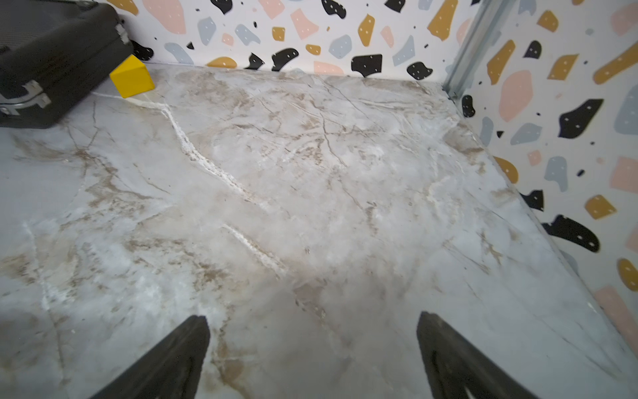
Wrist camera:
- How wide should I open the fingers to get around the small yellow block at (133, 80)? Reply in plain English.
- Somewhere near 1.7 inches.
